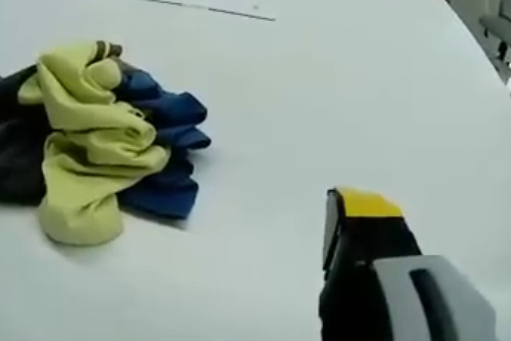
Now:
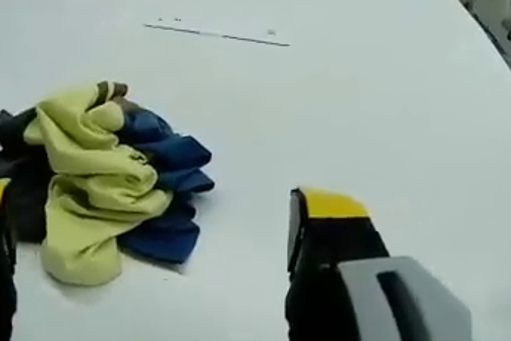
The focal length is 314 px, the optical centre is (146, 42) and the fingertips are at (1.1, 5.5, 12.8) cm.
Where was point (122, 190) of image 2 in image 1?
[122, 144]
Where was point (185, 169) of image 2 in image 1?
[183, 125]
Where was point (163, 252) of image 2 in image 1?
[164, 208]
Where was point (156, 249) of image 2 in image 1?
[157, 205]
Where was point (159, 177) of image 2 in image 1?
[158, 132]
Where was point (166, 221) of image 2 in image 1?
[166, 177]
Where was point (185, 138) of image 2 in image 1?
[182, 95]
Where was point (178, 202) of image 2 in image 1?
[176, 158]
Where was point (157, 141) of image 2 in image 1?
[155, 98]
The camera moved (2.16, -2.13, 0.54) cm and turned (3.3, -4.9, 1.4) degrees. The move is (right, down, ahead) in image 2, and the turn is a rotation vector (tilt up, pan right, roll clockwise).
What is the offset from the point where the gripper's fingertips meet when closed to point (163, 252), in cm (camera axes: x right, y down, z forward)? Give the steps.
In image 1: (164, 208)
Lens distortion: significant, but it mostly cancels in the depth
Without the rotation = (164, 208) rotated by (-3.3, 4.9, -1.4) degrees = (197, 233)
Parallax in x = 197 - 163 = 34 px
Pixels from centre = 197 - 146 = 51 px
Depth = (focal length × move right - pixels from centre × move ahead) / parallax = (314 × 2.16 - 51 × 0.54) / 34 = (678.24 - 27.54) / 34 = 650.7 / 34 = 19.1 cm
Right of the camera ≈ 1.2 cm
Down from the camera ≈ 15.2 cm
From the fingertips = (right, down, depth) - fingertips = (1.2, 15.2, 19.1) - (1.1, 5.5, 12.8) = (0.1, 9.7, 6.3) cm
If I closed now, would that point be between the fingertips? no
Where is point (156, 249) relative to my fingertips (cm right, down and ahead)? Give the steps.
In image 1: (157, 205)
Lens distortion: significant, but it mostly cancels in the depth
Without the rotation = (157, 205) rotated by (-3.3, 4.9, -1.4) degrees = (189, 229)
Parallax in x = 189 - 156 = 33 px
Pixels from centre = 189 - 146 = 43 px
Depth = (focal length × move right - pixels from centre × move ahead) / parallax = (314 × 2.16 - 43 × 0.54) / 33 = (678.24 - 23.22) / 33 = 655.02 / 33 = 19.8 cm
Right of the camera ≈ 0.7 cm
Down from the camera ≈ 15.5 cm
From the fingertips = (right, down, depth) - fingertips = (0.7, 15.5, 19.8) - (1.1, 5.5, 12.8) = (-0.4, 10.0, 7.0) cm
If I closed now, would that point be between the fingertips? no
